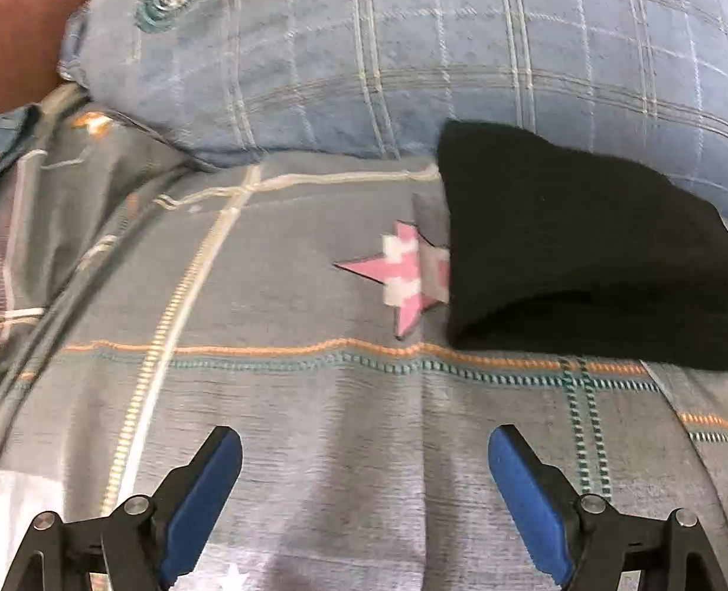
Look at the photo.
The distance from the camera to the blue plaid pillow near (442, 46) minus the distance to the grey bedspread near (289, 406) comes out to 11.6 cm.
The estimated depth of the spot at pixel (273, 232) from the camera is 26.1 cm.
Looking at the spot at pixel (150, 191) and the spot at pixel (336, 203), what sits nearer the lens is the spot at pixel (336, 203).
In camera coordinates, the spot at pixel (251, 322) has a depth of 19.4 cm.
The straight-line distance between the spot at pixel (150, 191) and the blue plaid pillow near (442, 46) is 32.6 cm.
In the depth comparison of the spot at pixel (237, 240) and the spot at pixel (372, 513), the closer one is the spot at pixel (372, 513).
From where the picture was taken, the spot at pixel (276, 386) is about 16.2 cm away.
Taking depth into account, the spot at pixel (237, 240) and the spot at pixel (273, 232) are 2.8 cm apart.
